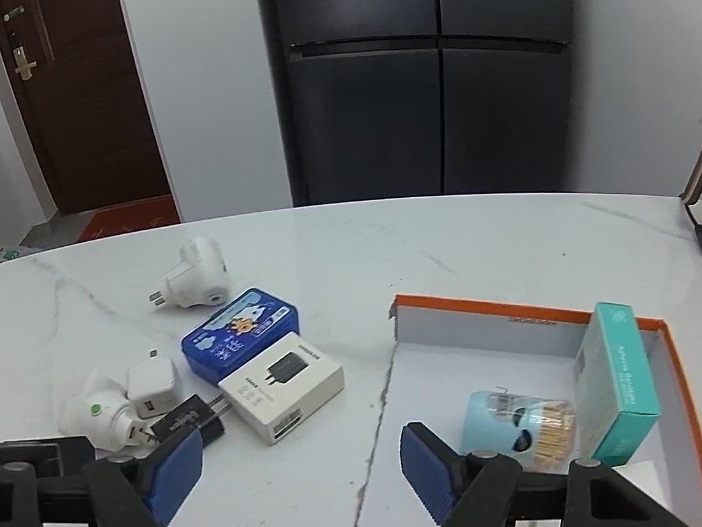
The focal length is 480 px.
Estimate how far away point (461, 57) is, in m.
1.09
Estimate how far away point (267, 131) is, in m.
1.23
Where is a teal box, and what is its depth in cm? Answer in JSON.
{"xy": [614, 386], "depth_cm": 24.2}
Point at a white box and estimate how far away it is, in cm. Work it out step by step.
Position in the image: (285, 384)
Edge pixels: (241, 417), (322, 353)
Apparent size = √((322 − 241)² + (417 − 353)²) = 103 px
Physical size ≈ 7.8 cm
Depth = focal length × physical size ÷ apparent size = 480 × 7.8 ÷ 103 = 36.3 cm
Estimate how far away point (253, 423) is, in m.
0.34
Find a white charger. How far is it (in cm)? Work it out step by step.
Position in the image: (200, 280)
Edge pixels: (185, 244), (190, 306)
Apparent size = √((190 − 185)² + (306 − 244)²) = 62 px
Physical size ≈ 6.1 cm
Depth = focal length × physical size ÷ apparent size = 480 × 6.1 ÷ 62 = 47.2 cm
